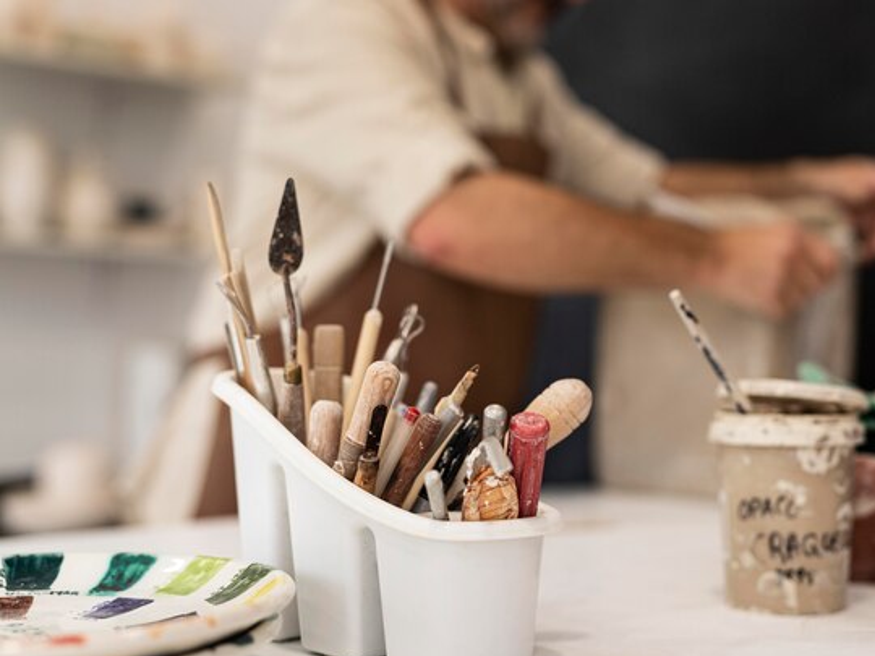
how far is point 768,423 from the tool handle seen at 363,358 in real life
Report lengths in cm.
roughly 26.2cm
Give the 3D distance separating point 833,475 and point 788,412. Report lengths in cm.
roughly 5.4cm
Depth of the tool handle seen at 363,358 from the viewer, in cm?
roughly 102.0cm
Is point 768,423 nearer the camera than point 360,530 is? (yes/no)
no
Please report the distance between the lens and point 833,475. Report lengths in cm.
roughly 111.2cm
